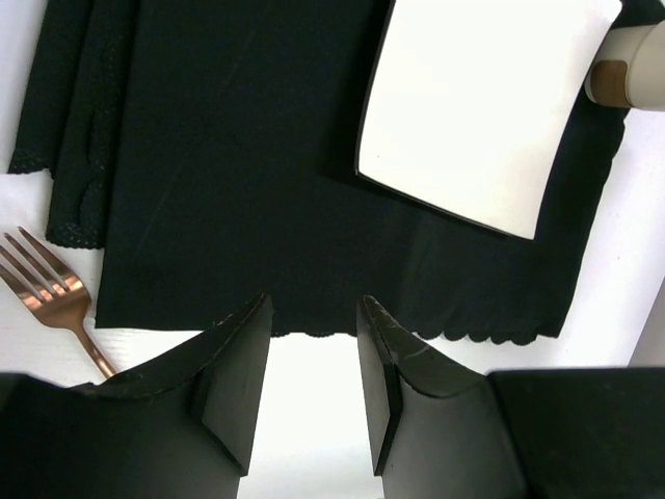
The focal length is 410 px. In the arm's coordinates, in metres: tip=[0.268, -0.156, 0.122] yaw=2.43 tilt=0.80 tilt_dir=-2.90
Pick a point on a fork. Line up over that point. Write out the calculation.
Fork: pixel (58, 304)
Where the gripper would land: (228, 240)
Offset right in the picture ≈ -0.090 m
Offset up in the picture ≈ -0.024 m
Picture right, in the arm's axes = (cos(yaw), sin(yaw)) = (cos(2.43), sin(2.43)) = (-0.757, 0.653)
Picture up, in the arm's axes = (-sin(yaw), cos(yaw)) = (-0.653, -0.757)
Move = offset right × picture right + offset up × picture up = -0.090 × (-0.757, 0.653) + (-0.024) × (-0.653, -0.757) = (0.084, -0.041) m
Target = tip + move = (0.268, -0.156) + (0.084, -0.041) = (0.352, -0.197) m
Length of the move = √(0.084² + (-0.041)²) = 0.093 m
Lined up before the move (within 0.02 m)? 0.093 ≥ 0.02, so no
